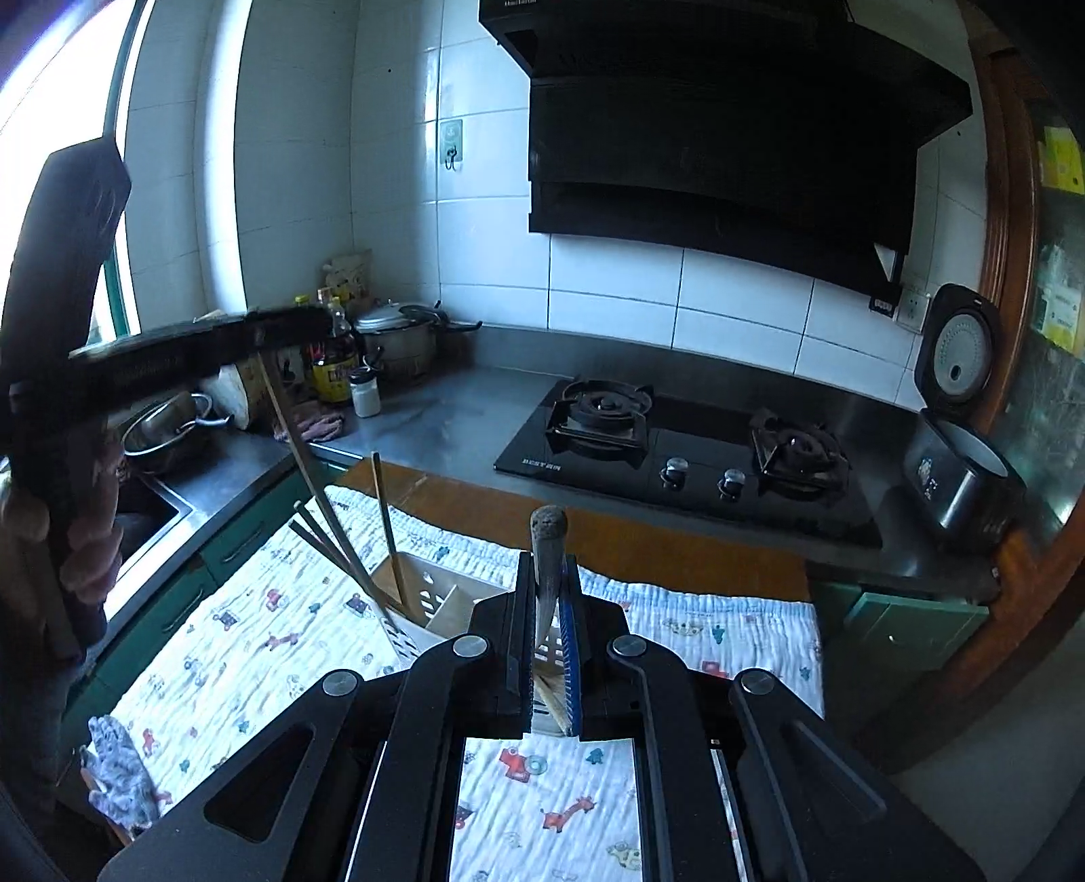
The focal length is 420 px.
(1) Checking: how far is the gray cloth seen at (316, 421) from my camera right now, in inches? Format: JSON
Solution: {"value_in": 33.1}
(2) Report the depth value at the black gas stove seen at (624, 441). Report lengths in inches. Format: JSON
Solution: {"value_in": 31.7}
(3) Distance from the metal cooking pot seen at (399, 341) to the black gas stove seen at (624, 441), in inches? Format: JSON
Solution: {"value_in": 24.2}
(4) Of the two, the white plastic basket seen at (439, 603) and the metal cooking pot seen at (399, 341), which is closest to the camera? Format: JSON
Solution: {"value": "white plastic basket"}
